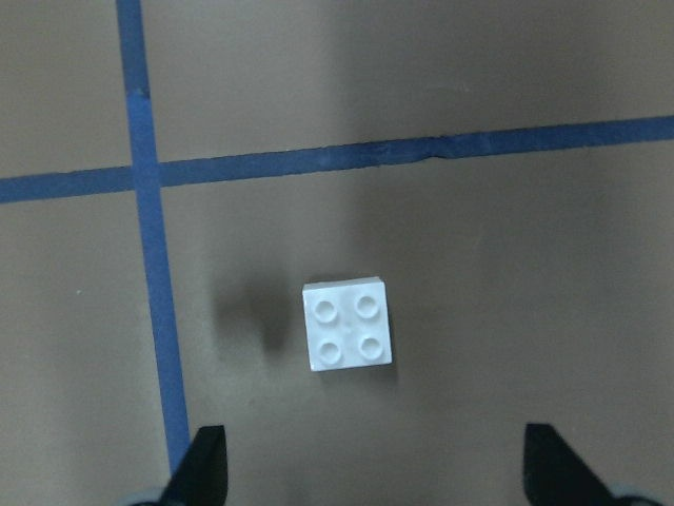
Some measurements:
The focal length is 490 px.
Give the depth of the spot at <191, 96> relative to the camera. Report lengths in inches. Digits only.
7.6

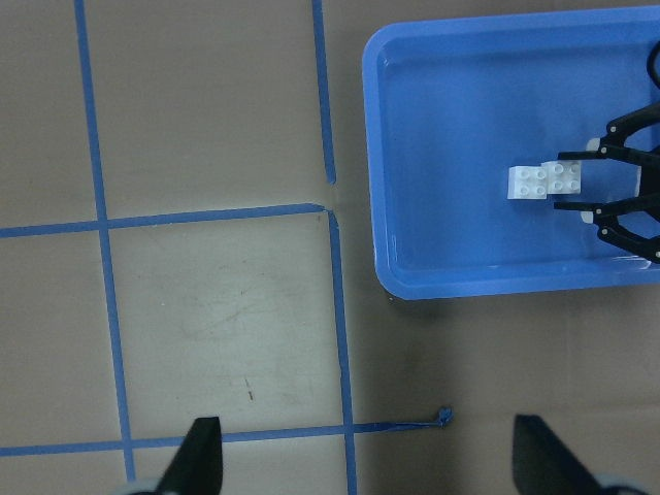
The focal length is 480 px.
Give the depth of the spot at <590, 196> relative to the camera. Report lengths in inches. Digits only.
19.5

